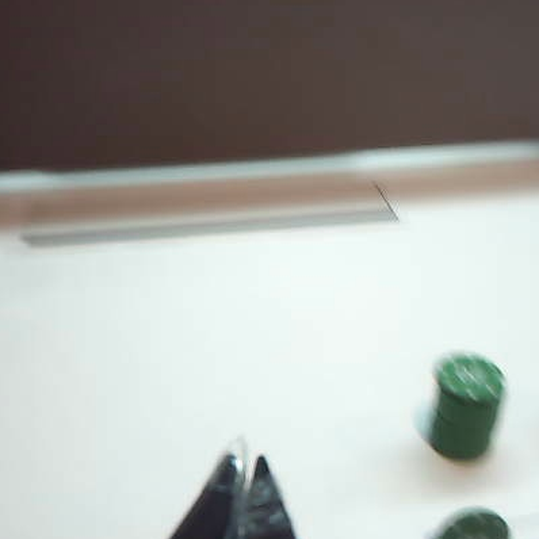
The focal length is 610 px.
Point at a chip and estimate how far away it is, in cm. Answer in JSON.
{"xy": [474, 532], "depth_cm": 29.5}
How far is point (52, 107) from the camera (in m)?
0.652
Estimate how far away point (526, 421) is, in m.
0.397
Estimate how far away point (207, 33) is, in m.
0.637
